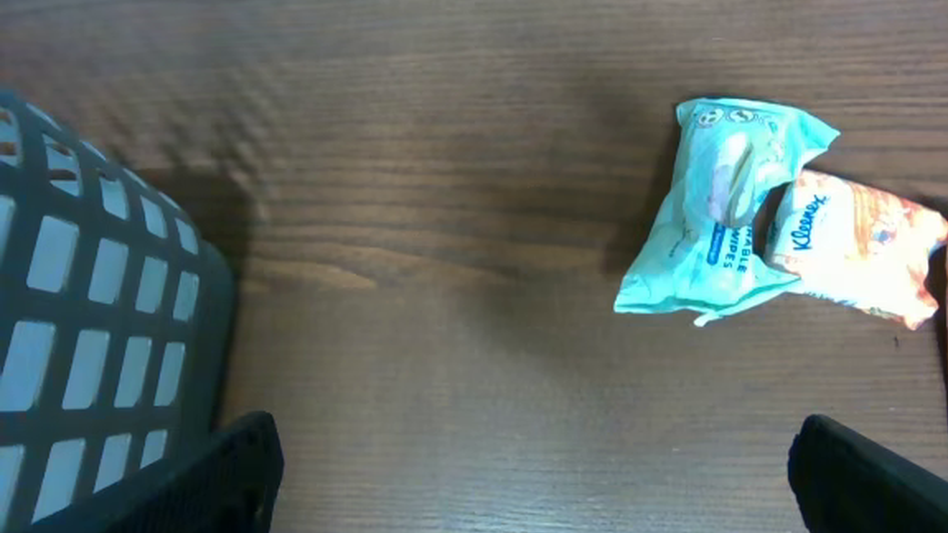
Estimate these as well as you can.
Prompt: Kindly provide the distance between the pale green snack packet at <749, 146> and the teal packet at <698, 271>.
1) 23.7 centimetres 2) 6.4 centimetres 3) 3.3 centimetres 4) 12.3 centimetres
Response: 2

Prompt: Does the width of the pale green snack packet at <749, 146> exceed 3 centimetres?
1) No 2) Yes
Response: 2

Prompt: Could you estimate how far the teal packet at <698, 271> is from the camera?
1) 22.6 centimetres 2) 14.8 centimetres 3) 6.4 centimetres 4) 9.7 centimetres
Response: 1

